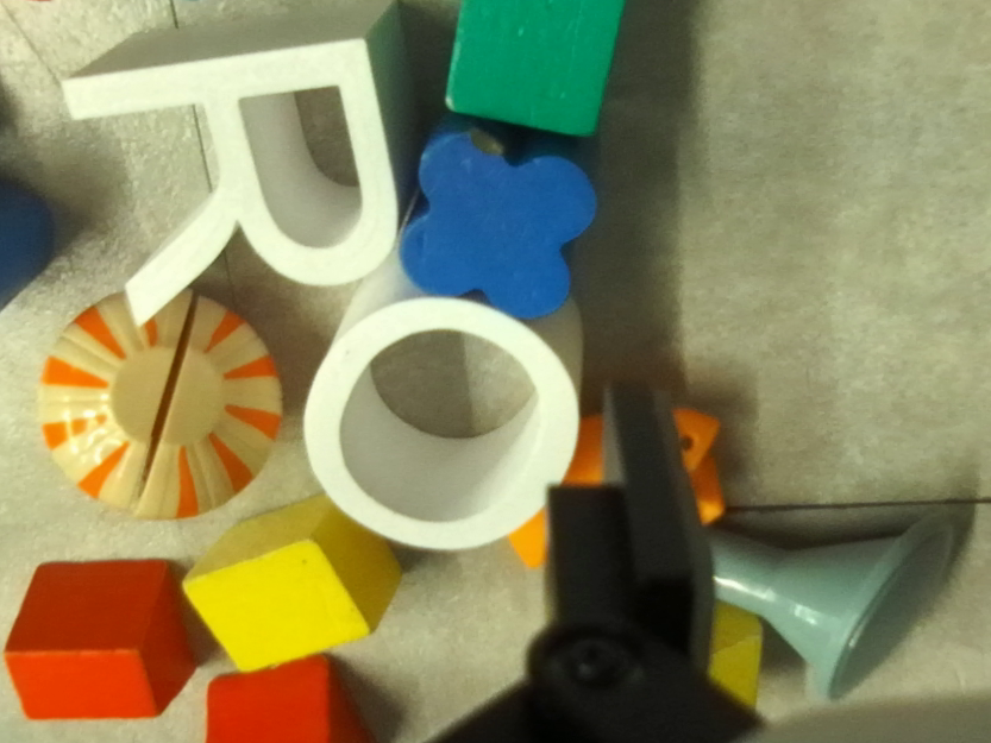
> Looking at the blue clover-shaped block at (507, 214), how wide is it, in inches? Number only.
1.3
